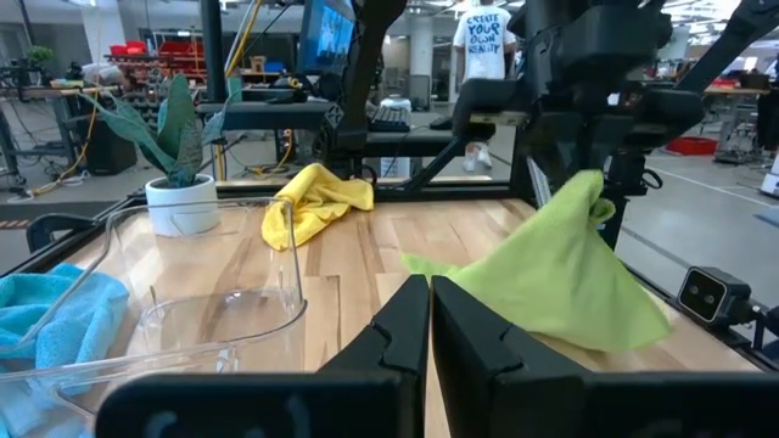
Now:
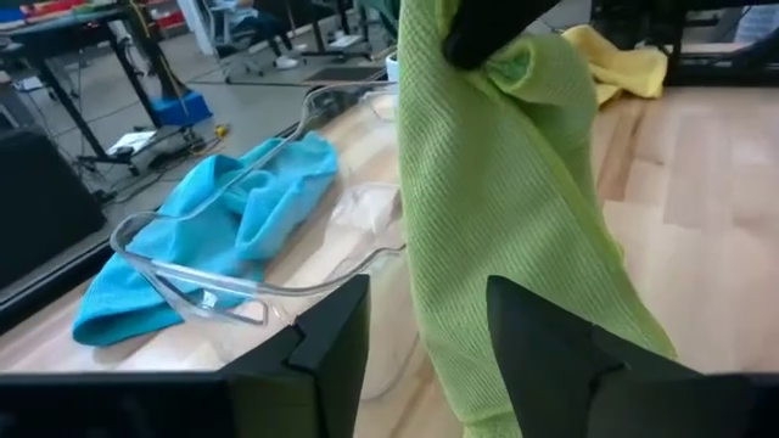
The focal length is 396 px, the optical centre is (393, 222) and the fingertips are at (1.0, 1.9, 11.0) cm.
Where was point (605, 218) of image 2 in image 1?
[378, 284]
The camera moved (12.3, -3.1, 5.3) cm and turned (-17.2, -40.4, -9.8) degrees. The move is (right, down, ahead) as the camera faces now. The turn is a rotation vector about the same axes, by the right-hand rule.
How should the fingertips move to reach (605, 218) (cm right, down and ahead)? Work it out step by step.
In image 1: (378, 284)
Lens distortion: small
With the camera's turn undone = (378, 284) rotated by (17.2, 40.4, 9.8) degrees = (703, 185)
Parallax in x = 703 − 605 = 98 px
Pixels from centre = 703 − 393 = 310 px
Depth = (focal length × move right − pixels from centre × move ahead) / parallax = (396 × 12.3 − 310 × 5.3) / 98 = (4870.8 − 1643) / 98 = 3227.8 / 98 = 32.9 cm
Right of the camera ≈ 17.8 cm
Down from the camera ≈ -0.4 cm
Offset = (right, down, depth) − fingertips = (17.8, -0.4, 32.9) − (1.0, 1.9, 11.0) = (16.8, -2.3, 21.9) cm
Is that point where the fingertips would close? no
